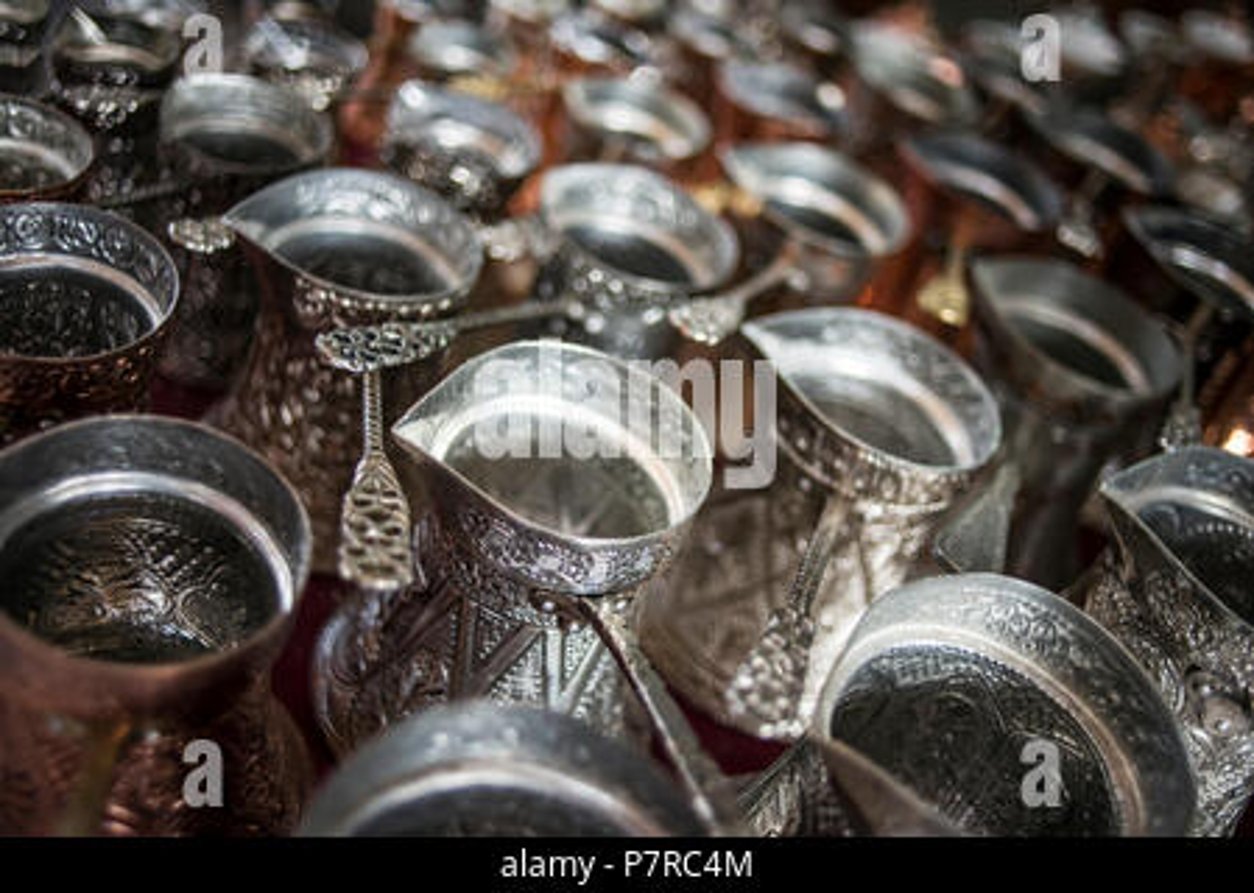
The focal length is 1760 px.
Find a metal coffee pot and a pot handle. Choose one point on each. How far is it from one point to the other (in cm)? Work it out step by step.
Metal coffee pot: at (825, 503), depth: about 42.6 cm
Pot handle: at (666, 718), depth: about 33.9 cm
Offset across the image: about 5.6 cm
Depth offset = 42.6 - 33.9 = 8.7 cm
Distance = sqrt(offset across the image^2 + depth offset^2) = sqrt(5.6^2 + 8.7^2) = 10.3 cm
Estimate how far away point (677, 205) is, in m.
0.513
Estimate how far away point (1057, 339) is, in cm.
53.7
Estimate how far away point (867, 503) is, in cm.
41.8
